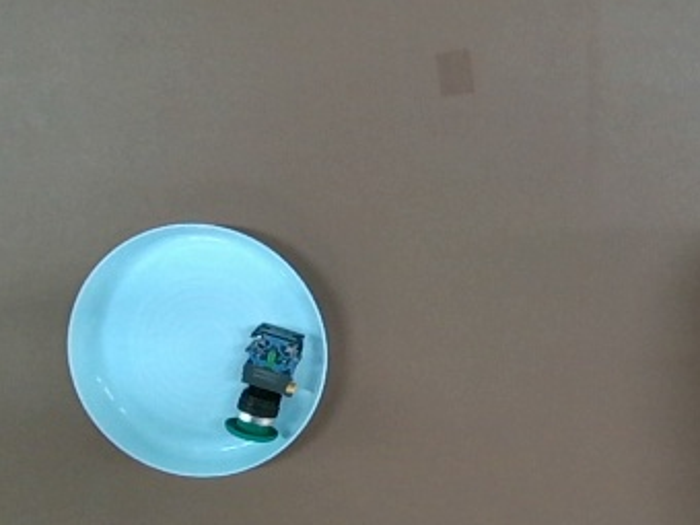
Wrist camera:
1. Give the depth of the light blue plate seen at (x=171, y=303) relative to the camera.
Approximately 57.8 centimetres.
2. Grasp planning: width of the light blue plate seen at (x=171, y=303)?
Approximately 18.3 centimetres.
